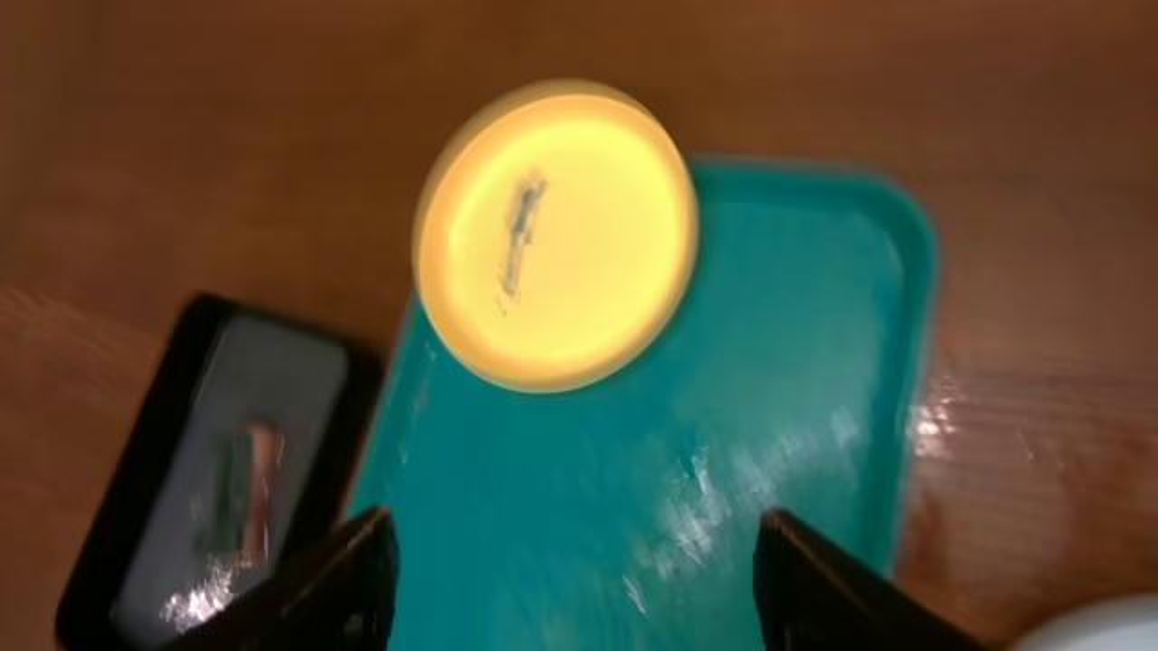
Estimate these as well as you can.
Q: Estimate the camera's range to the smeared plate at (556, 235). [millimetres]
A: It's about 375 millimetres away.
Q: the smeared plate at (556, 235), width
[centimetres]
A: About 18.7 centimetres.
